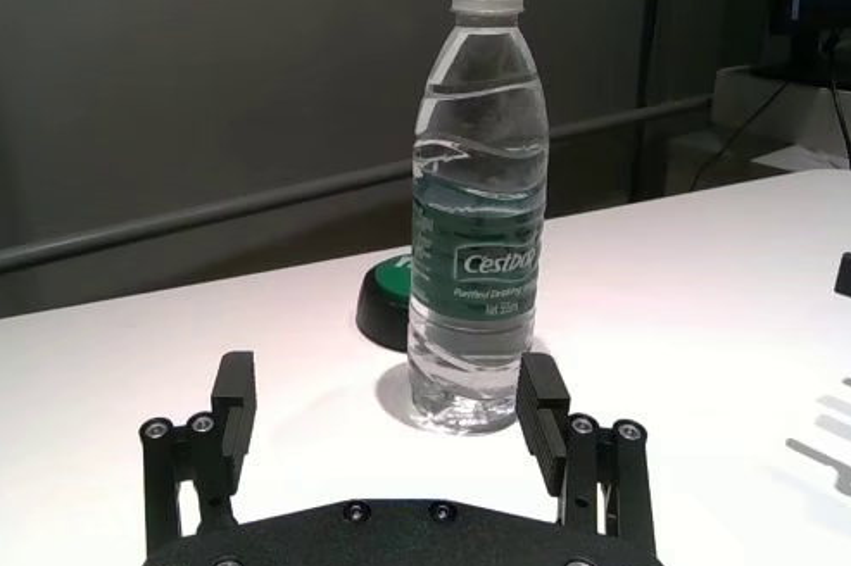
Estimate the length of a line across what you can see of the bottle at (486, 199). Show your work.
Actual size ≈ 6.1 cm
Edge pixels: (413, 197), (545, 201)
Apparent size = √((545 - 413)² + (201 - 197)²) = 132 px
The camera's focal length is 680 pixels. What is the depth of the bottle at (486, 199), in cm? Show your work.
Depth = focal length × actual size / apparent size = 680 × 6.1 / 132 = 31.4 cm
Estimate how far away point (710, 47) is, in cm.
149.0
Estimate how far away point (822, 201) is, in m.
0.632
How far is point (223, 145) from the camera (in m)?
0.942
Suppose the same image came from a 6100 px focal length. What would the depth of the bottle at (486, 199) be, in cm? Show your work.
Depth = focal length × actual size / apparent size = 6100 × 6.1 / 132 = 281.9 cm
